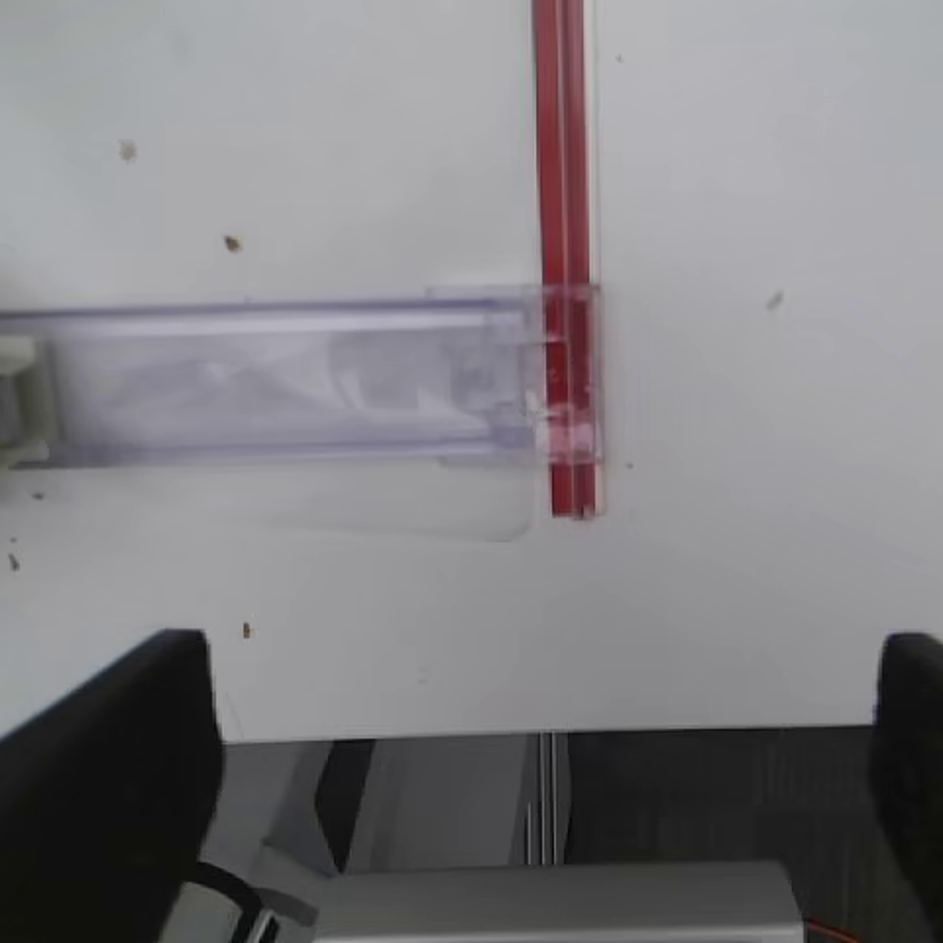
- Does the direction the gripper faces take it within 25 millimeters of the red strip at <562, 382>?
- Yes
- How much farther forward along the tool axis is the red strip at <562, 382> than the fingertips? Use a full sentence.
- The forward distance from the fingertips along the gripper's axis to the red strip at <562, 382> is 3.9 inches.
